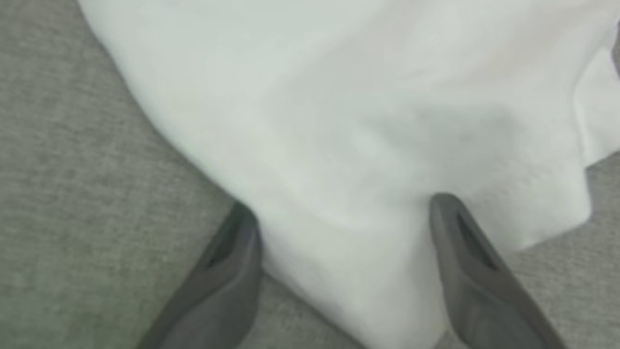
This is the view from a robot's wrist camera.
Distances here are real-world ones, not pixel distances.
What's the length of the vector from the spot at (x=3, y=277) to the spot at (x=325, y=256)? 2.3 inches
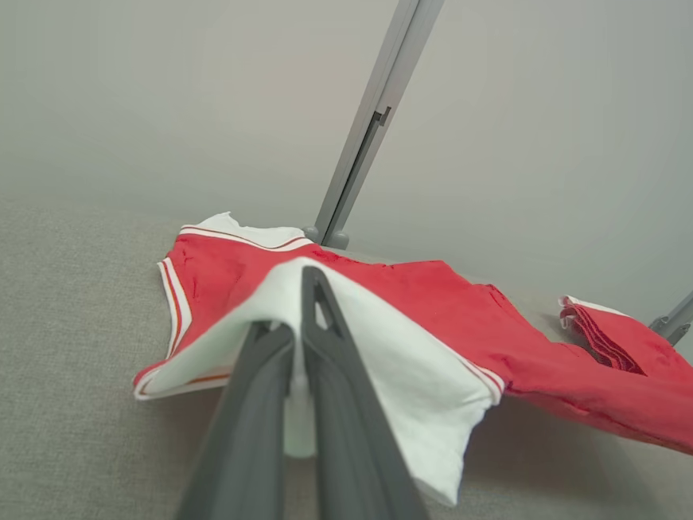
What's the length of the vector from the spot at (x=92, y=236) to the spot at (x=535, y=263)? 36.8 inches
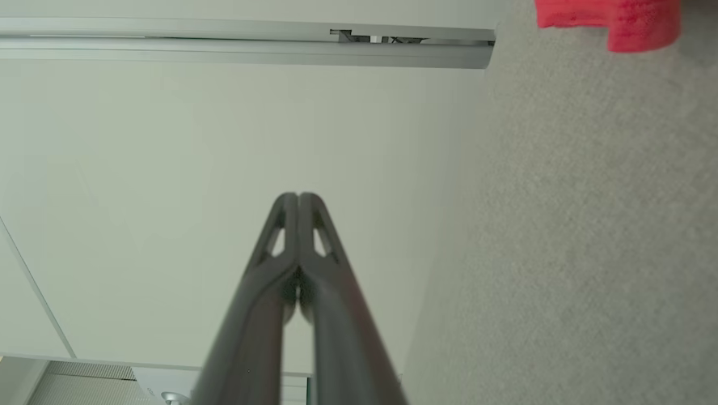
What's the length of the vector from the spot at (x=124, y=70) to the spot at (x=385, y=305)? 31.9 inches
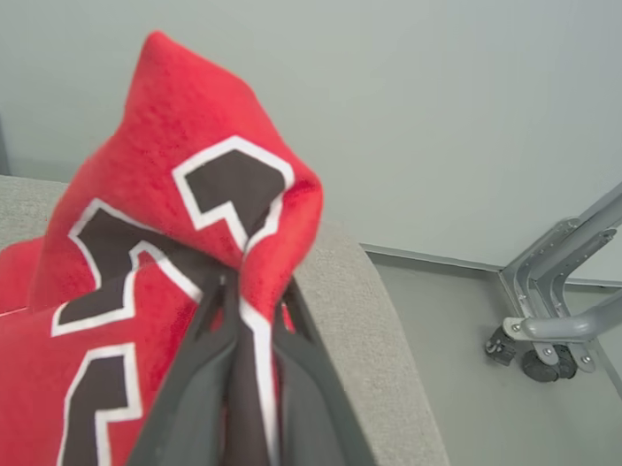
What's the length of the vector from the spot at (x=389, y=255) to the spot at (x=479, y=341)? 9.3 inches
